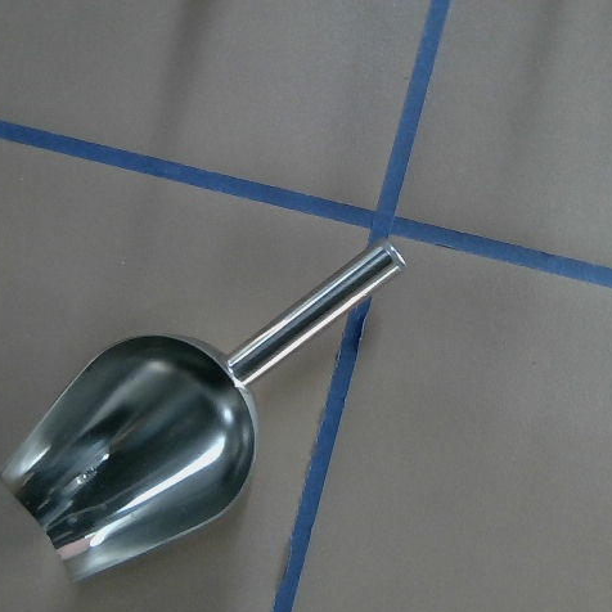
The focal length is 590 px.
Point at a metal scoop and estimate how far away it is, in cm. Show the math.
Pixel: (139, 455)
Opposite edges: (39, 522), (401, 260)
Size in the image = √((401 − 39)² + (522 − 260)²) = 447 px
True size ≈ 22.9 cm
Distance = focal length × true size / size in the image = 590 × 22.9 / 447 = 30.2 cm
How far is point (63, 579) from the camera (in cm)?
32.7
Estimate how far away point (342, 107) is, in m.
0.329
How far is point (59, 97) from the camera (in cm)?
33.8
